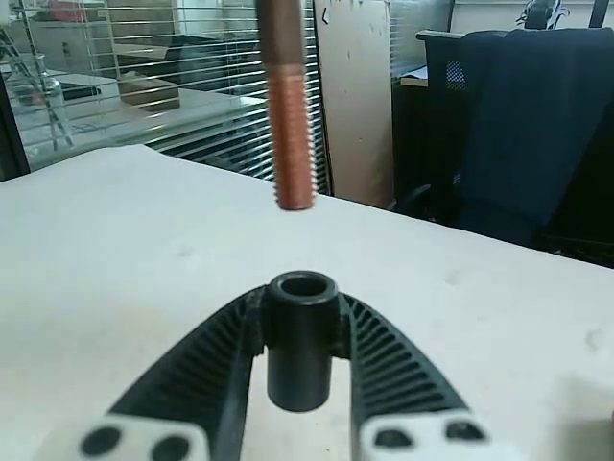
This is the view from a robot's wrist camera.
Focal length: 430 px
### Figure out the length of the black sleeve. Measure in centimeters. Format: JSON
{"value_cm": 4.2}

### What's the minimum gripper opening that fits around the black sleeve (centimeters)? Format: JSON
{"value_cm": 2.1}

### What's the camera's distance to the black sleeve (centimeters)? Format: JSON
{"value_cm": 12.1}

